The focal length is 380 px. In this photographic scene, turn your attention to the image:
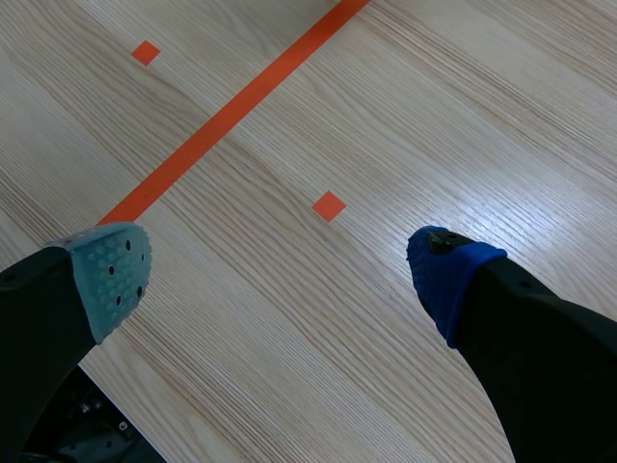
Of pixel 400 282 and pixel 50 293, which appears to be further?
pixel 400 282

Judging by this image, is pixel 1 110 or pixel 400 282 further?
pixel 1 110

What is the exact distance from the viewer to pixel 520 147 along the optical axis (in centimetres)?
31.9

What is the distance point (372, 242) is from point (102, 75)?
27.5 cm

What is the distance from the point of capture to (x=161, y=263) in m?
0.286

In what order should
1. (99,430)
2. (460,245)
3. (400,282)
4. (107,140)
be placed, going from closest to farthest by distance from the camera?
1. (460,245)
2. (400,282)
3. (107,140)
4. (99,430)

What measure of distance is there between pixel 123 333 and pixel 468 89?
0.346 m

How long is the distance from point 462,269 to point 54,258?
9.8cm

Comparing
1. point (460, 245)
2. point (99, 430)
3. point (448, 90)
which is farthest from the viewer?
point (99, 430)

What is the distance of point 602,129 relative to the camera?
32.5 cm

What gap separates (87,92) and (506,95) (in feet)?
1.208

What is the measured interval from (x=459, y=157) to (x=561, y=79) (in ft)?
0.426

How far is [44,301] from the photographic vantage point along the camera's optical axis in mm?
81

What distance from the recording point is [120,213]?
295 mm

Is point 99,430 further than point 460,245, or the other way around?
point 99,430

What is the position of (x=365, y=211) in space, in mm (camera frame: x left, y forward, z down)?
(-41, 301, -14)

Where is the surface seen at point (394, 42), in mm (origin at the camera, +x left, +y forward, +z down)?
(-74, 345, -172)

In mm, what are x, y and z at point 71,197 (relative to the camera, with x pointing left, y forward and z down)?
(194, 298, -26)

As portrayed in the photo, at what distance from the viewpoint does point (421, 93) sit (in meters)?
0.331

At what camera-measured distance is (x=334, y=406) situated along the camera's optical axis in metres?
0.262

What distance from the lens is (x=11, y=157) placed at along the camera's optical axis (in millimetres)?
306

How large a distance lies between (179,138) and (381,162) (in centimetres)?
16.9

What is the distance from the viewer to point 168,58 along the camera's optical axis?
33.4 cm
